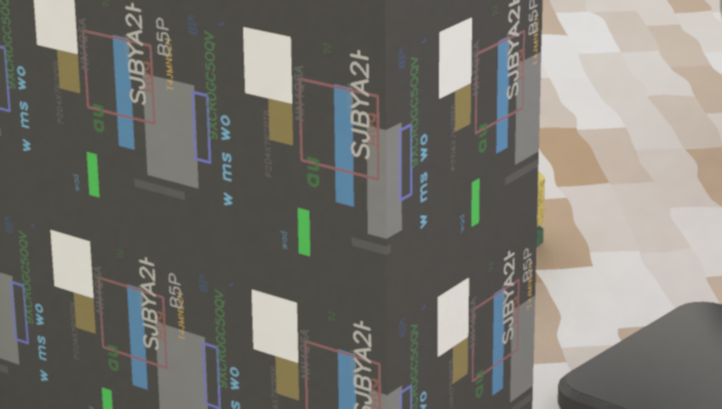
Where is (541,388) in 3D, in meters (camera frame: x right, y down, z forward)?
(0.049, 0.050, 0.554)

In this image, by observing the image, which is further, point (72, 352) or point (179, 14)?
point (72, 352)

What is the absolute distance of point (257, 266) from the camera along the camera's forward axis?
42.7 centimetres

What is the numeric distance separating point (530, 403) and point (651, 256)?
0.573ft

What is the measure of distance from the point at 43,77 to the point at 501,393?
0.404 feet

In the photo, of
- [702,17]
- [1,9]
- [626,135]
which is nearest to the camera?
[1,9]

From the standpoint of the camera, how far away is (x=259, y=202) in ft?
1.382

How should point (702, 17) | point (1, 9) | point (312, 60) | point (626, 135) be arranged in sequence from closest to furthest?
1. point (312, 60)
2. point (1, 9)
3. point (626, 135)
4. point (702, 17)

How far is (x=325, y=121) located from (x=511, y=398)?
9.4 centimetres

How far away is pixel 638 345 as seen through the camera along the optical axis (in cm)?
55.9

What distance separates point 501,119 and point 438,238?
31 millimetres

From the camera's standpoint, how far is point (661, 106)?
764 mm

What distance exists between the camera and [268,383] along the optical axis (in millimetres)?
436

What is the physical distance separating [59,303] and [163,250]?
0.039 meters

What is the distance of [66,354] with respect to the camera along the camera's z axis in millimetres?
472

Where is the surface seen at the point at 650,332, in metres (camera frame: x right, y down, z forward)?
(0.080, 0.035, 0.567)

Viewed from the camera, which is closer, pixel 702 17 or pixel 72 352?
pixel 72 352

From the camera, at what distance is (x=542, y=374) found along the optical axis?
1.843ft

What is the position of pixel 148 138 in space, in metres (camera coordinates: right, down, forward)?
(-0.045, -0.014, 0.434)

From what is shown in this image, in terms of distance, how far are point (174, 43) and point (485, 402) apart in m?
0.106

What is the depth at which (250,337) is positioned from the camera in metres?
0.435

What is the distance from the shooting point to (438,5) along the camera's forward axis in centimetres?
40.2
